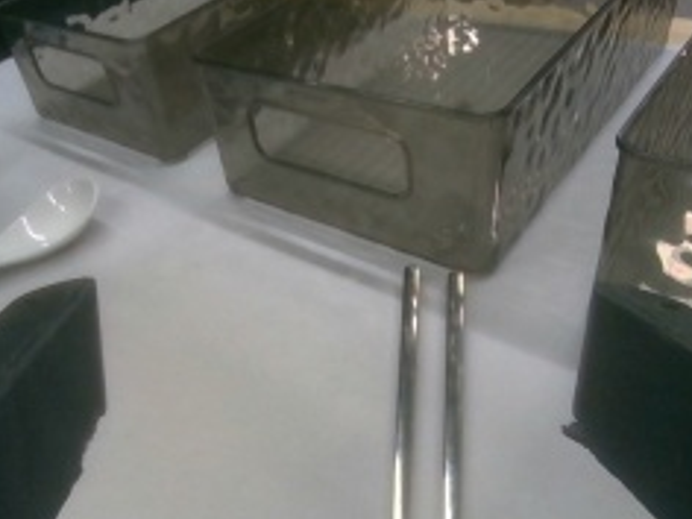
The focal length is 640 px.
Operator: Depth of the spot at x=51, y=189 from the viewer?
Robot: 33.4cm
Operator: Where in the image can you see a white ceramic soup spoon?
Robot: x=4, y=250
